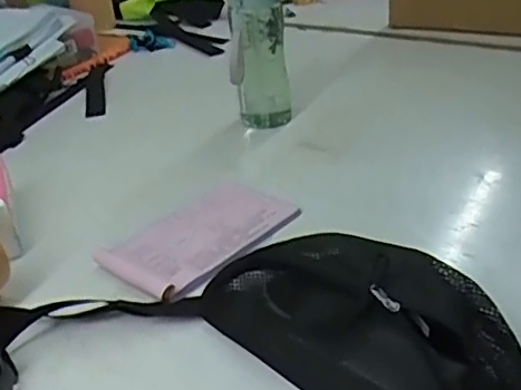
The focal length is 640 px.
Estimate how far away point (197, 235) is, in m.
0.662
